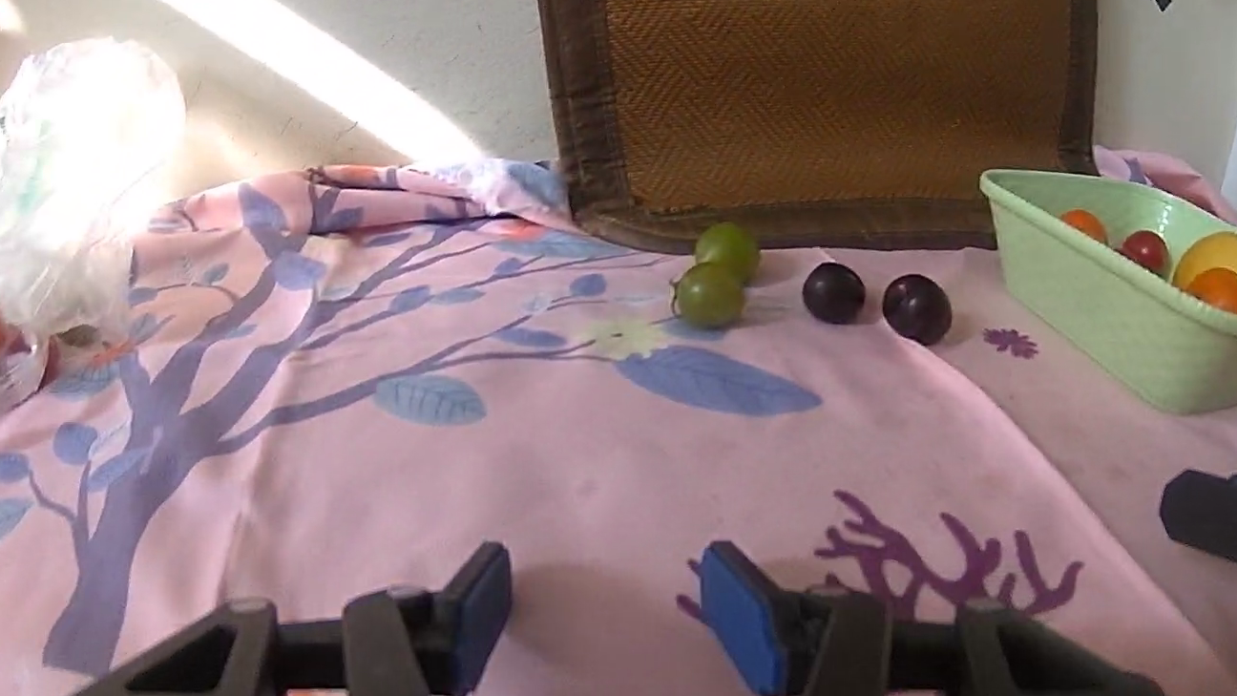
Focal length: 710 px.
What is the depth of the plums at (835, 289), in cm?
29.6
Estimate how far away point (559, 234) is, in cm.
37.3
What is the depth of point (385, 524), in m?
0.187
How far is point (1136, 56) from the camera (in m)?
0.413
